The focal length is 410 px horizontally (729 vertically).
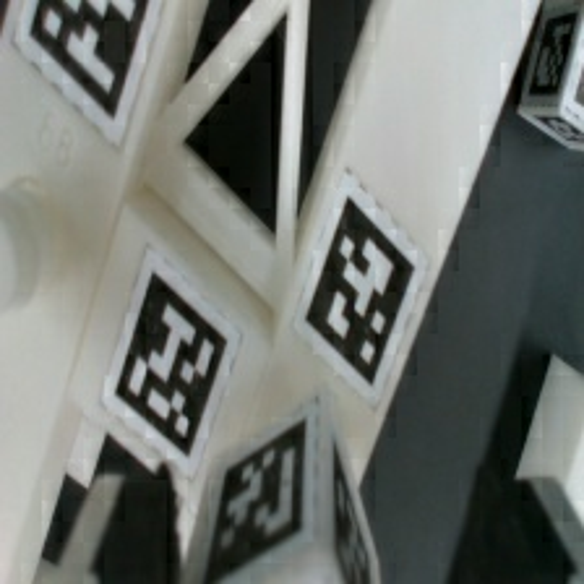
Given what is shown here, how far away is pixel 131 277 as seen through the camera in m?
0.099

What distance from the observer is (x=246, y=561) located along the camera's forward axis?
7.3cm

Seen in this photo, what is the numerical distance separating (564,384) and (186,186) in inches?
7.66

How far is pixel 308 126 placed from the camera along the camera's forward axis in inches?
7.57

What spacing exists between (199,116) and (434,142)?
2.31 inches

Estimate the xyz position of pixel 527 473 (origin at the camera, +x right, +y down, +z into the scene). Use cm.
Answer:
(12.2, 5.5, 21.8)

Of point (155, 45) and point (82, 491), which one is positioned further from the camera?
point (82, 491)

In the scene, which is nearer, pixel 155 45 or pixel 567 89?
pixel 155 45

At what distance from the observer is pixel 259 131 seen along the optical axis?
19.1cm

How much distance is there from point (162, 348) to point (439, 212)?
2.81 inches

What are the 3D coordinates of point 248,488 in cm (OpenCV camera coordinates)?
(-1.0, 2.3, 8.5)

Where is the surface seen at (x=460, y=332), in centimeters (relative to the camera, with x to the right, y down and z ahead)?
(8.4, 1.3, 21.2)

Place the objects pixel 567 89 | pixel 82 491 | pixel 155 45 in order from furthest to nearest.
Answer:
pixel 82 491 > pixel 567 89 > pixel 155 45

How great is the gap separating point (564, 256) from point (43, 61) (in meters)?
0.227

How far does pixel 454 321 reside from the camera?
21.1cm

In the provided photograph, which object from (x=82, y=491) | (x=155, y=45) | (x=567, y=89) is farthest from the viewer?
(x=82, y=491)

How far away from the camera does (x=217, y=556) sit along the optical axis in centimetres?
7.8

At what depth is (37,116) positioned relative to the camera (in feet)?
0.304

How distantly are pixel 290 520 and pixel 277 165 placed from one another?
0.132 metres

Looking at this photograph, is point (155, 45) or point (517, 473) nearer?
point (155, 45)

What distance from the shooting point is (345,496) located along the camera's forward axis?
3.21 inches

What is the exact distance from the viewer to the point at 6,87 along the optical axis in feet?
0.300
